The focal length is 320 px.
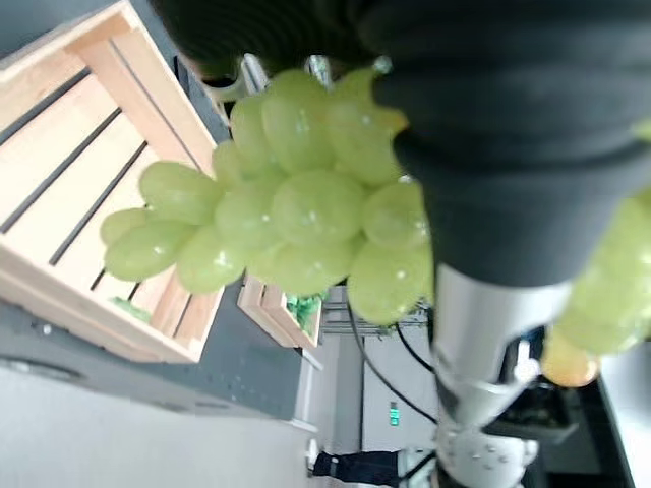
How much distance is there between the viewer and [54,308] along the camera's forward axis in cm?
36.9

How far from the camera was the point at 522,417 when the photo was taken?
19.9 centimetres

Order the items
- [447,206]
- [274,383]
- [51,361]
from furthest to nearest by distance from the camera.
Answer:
[274,383] → [51,361] → [447,206]

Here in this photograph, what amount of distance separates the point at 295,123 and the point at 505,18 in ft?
0.186

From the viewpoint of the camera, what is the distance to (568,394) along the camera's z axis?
20.4 cm

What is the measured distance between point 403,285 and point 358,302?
0.015 m

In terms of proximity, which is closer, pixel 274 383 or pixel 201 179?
pixel 201 179

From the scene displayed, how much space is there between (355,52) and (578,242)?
0.065 metres

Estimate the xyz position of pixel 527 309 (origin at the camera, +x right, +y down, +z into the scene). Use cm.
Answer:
(3.9, 0.9, 6.3)

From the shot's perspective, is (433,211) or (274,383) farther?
(274,383)

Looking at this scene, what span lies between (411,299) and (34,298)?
0.436 metres

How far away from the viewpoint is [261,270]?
10.4 centimetres

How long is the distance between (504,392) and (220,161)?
10.8cm

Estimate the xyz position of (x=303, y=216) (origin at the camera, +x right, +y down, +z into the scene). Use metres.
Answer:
(-0.007, -0.013, 0.086)

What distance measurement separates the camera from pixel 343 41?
0.074 metres

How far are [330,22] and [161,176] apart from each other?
0.071m

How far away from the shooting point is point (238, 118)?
98mm

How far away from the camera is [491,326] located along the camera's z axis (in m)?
0.067

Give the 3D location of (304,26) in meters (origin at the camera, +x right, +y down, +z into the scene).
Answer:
(-0.006, -0.052, 0.070)

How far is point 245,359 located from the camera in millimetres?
763

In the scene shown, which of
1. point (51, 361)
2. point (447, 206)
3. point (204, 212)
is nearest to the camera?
point (447, 206)

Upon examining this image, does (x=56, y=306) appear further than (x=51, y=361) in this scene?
No

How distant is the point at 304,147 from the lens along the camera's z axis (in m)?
0.089
